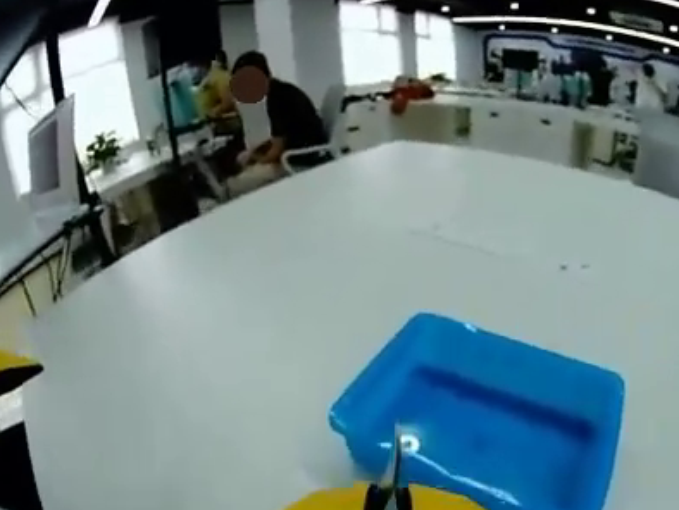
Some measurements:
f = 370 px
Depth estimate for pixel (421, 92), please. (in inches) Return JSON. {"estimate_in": 116.5}
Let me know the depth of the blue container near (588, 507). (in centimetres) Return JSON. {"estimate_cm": 11.8}
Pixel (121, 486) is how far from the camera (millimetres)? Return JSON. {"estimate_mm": 214}
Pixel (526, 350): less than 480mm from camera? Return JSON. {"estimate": true}
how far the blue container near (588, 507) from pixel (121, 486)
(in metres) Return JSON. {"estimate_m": 0.330}
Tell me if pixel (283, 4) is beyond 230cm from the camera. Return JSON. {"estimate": true}
